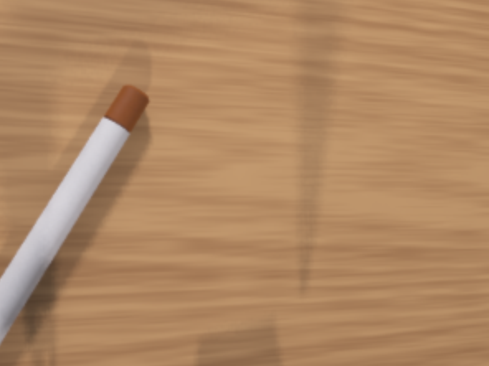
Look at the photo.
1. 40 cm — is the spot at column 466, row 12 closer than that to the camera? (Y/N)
Y
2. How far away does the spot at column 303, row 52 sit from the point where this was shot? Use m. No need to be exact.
0.21 m
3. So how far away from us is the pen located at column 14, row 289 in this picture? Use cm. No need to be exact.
17 cm
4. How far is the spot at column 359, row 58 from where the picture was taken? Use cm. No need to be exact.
21 cm
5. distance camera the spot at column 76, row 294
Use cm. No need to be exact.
18 cm
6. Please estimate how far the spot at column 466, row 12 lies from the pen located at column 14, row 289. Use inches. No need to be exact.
8 in
